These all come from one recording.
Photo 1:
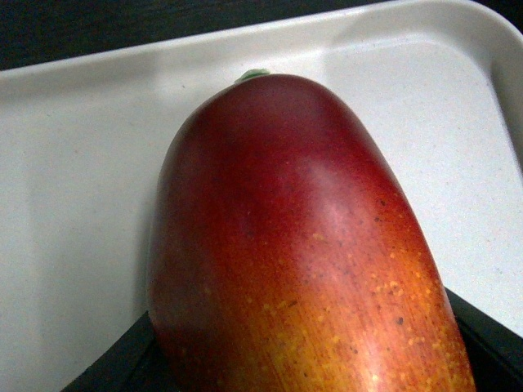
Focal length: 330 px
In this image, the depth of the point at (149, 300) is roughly 7.5 centimeters.
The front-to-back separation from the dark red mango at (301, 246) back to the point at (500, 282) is 4.8 centimeters.
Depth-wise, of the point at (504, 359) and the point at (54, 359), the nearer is the point at (504, 359).
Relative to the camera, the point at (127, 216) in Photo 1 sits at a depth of 10.8 centimeters.
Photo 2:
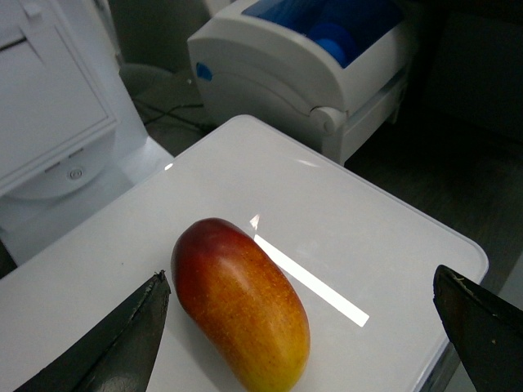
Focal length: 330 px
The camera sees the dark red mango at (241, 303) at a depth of 17.8 centimeters.
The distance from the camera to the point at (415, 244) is 26.3 centimeters.
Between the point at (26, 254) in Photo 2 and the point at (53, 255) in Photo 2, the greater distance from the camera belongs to the point at (26, 254) in Photo 2.
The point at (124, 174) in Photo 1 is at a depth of 11.0 centimeters.
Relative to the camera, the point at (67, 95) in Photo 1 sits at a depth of 11.1 centimeters.
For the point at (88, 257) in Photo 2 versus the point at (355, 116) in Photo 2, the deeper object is the point at (355, 116) in Photo 2.
